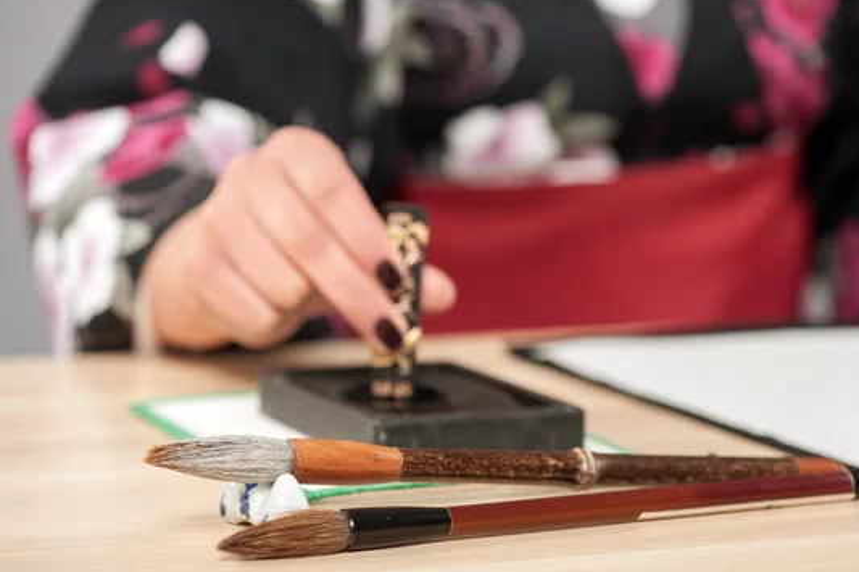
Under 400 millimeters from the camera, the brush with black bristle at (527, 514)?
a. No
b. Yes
a

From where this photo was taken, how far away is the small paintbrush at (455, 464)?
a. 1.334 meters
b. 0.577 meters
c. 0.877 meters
c

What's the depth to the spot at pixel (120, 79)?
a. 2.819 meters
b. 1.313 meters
b

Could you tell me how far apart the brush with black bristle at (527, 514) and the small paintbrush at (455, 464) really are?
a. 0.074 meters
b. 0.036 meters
b

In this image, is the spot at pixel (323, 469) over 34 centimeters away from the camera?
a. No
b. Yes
b

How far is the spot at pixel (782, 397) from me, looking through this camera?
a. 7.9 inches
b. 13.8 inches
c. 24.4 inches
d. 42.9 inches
d

